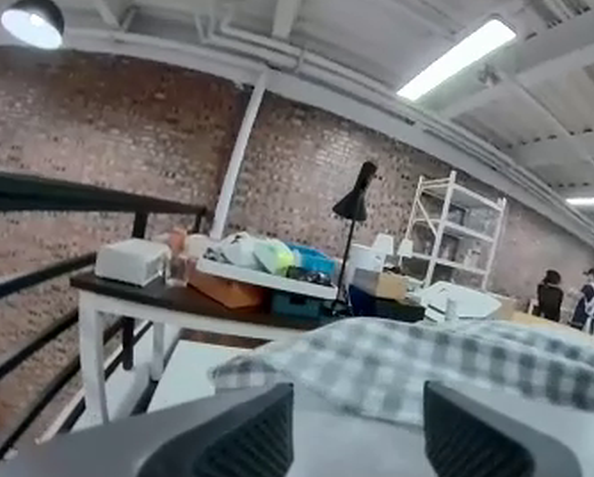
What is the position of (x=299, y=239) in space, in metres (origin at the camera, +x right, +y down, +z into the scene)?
(0.026, 0.009, 2.964)

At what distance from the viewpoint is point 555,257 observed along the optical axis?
368.1 cm

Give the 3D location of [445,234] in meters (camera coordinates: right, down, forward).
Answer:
(1.971, -0.078, 3.238)

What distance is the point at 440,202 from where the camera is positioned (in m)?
3.16

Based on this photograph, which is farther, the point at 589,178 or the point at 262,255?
the point at 589,178

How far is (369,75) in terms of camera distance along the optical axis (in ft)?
9.36

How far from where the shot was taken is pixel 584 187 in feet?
9.60

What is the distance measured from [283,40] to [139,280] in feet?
8.40

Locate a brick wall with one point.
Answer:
(50,143)

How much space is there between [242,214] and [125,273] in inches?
87.06

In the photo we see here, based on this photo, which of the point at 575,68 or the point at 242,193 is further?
the point at 242,193

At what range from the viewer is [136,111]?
2.63 meters

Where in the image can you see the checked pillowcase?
(495, 363)

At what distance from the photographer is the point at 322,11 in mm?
2088

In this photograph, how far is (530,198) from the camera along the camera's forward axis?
3.40m

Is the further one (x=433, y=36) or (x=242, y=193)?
(x=242, y=193)

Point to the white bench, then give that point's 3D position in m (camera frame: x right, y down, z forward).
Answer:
[191,371], at (-0.161, 0.189, 0.370)

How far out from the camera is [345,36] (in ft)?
7.65

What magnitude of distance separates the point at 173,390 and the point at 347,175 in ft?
9.62

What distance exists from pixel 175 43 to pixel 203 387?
10.551 ft
